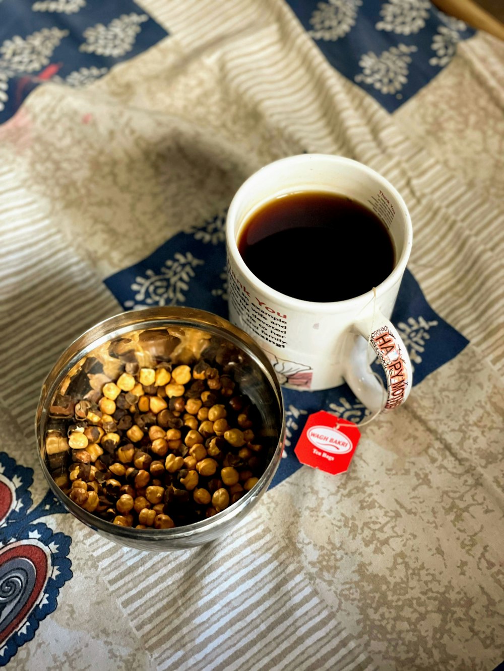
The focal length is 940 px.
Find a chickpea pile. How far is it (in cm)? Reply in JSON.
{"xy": [161, 446], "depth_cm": 43.6}
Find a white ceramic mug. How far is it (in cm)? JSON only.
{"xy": [324, 325], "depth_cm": 41.0}
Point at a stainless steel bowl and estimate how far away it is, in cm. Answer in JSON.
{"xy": [197, 338], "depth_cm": 45.4}
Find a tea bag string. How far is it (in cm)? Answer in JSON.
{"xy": [374, 372], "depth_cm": 45.1}
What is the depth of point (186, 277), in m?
0.507
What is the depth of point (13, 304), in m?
0.496
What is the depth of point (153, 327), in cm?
45.0
